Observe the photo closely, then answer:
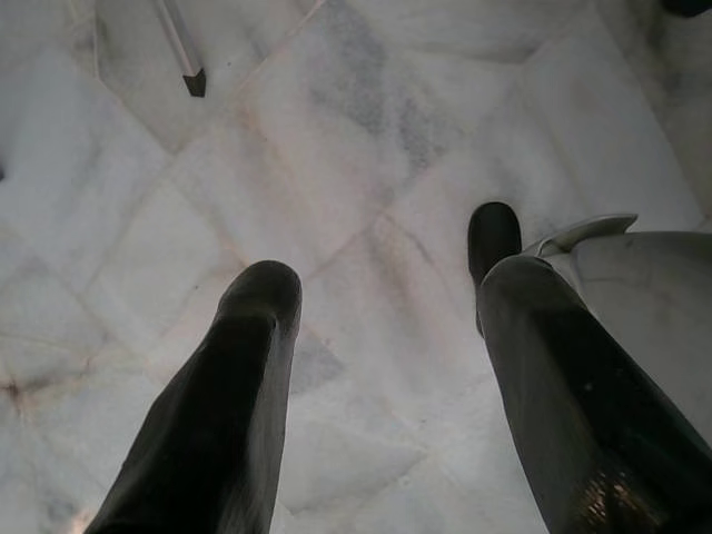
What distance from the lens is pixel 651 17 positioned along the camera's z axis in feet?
1.776

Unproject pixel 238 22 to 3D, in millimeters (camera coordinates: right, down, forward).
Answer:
(-165, -340, 611)

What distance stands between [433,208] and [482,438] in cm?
33.8

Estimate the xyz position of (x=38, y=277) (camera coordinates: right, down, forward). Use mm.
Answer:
(-523, 13, 725)

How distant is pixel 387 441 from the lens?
0.669 m

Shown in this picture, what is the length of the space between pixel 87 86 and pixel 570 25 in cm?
67.7

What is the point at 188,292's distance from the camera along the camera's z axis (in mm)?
687

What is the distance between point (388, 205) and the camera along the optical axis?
0.621m

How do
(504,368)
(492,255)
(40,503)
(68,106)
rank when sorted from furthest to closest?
(40,503) → (68,106) → (492,255) → (504,368)

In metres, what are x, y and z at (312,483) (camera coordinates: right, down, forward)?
(-0.072, 0.333, 0.695)

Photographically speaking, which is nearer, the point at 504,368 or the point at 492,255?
the point at 504,368

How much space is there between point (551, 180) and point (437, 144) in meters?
0.156

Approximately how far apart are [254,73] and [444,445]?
597 millimetres

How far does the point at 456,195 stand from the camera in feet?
1.984

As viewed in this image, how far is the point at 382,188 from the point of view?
2.029ft

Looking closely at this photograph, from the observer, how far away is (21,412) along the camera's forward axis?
30.06 inches

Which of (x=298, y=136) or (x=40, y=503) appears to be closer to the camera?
(x=298, y=136)

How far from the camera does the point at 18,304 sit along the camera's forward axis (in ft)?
2.420

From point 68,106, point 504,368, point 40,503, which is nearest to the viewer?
point 504,368

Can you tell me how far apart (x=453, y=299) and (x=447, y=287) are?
19mm

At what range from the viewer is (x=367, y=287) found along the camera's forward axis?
642mm

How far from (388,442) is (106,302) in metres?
0.496

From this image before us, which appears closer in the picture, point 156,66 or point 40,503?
point 156,66
